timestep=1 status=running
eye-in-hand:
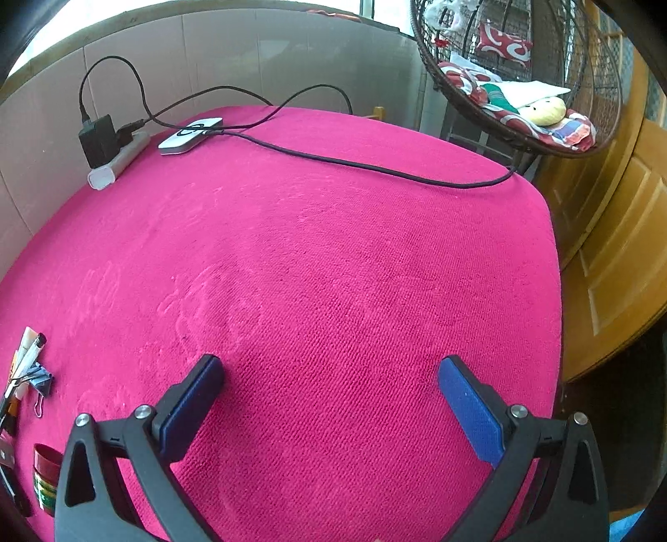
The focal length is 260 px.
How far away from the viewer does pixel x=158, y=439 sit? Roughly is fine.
About 54 millimetres.
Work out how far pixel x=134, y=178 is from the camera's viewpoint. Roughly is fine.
About 230 millimetres.
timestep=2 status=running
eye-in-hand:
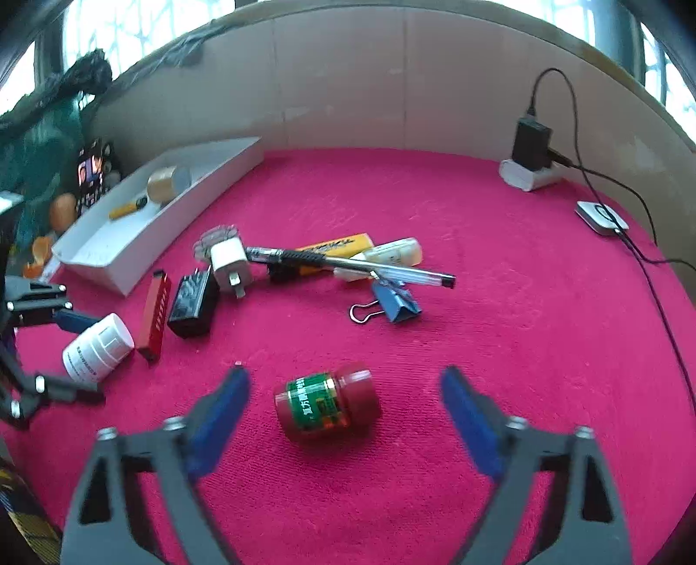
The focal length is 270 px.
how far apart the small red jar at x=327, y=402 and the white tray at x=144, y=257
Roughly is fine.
About 228 millimetres.
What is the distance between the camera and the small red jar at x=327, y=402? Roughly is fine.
About 104 millimetres.
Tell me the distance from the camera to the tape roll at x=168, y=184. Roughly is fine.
About 271 millimetres.
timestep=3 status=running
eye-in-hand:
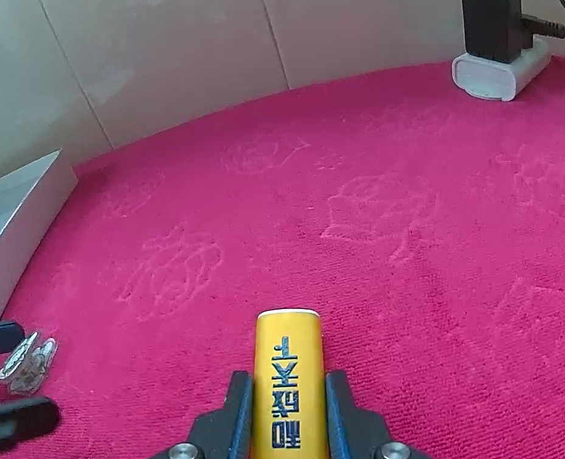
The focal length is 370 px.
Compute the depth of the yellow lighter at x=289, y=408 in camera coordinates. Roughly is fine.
About 105 millimetres.
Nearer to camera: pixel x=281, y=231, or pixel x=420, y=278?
Pixel x=420, y=278.
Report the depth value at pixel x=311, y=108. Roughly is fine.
About 297 millimetres.
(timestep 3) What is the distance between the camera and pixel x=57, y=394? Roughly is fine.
About 150 millimetres.
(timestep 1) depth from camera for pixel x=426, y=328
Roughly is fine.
About 123 millimetres.
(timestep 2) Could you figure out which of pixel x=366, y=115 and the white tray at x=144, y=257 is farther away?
Pixel x=366, y=115.
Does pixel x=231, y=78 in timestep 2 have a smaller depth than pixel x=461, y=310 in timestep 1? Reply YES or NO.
NO.
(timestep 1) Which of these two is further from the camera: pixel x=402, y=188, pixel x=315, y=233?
Pixel x=402, y=188.
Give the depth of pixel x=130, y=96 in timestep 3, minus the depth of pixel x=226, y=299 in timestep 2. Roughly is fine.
154 millimetres.
